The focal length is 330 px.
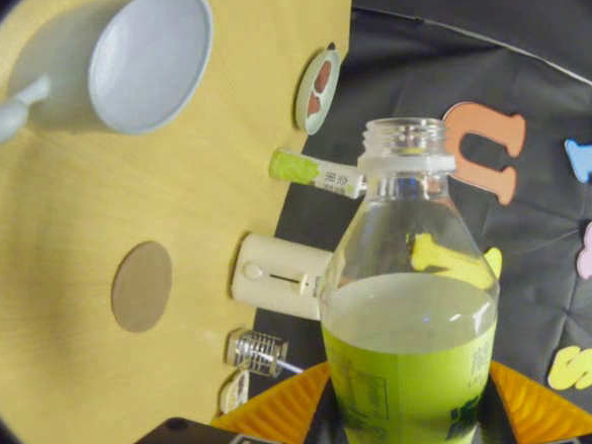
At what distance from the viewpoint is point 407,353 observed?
0.270 feet

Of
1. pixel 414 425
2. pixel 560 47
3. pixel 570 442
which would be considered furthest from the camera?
pixel 560 47

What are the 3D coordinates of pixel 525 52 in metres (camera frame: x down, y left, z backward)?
(-0.724, -0.726, -0.784)

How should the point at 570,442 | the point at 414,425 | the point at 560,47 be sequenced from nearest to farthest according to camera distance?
1. the point at 570,442
2. the point at 414,425
3. the point at 560,47

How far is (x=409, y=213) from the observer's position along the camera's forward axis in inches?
3.79

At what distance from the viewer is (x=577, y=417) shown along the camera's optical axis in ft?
0.182

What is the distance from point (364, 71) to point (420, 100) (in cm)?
19.0

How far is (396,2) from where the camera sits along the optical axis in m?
0.787

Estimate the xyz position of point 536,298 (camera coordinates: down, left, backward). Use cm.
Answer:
(26.3, -67.4, -72.5)

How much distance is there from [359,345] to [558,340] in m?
1.042

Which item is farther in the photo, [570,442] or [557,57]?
[557,57]

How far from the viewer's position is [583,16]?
0.508 metres

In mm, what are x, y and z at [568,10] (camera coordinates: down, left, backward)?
(-806, -727, -522)

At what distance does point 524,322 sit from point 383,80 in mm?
905

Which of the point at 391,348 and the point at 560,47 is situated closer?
the point at 391,348

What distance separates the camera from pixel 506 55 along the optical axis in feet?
2.601

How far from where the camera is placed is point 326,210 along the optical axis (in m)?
0.790

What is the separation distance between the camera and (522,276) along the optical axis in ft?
2.434

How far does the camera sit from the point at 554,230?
746mm

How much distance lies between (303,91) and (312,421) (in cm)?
60.4

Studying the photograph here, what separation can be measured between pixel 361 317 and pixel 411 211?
0.040 meters

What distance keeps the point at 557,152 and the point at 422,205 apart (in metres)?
1.065
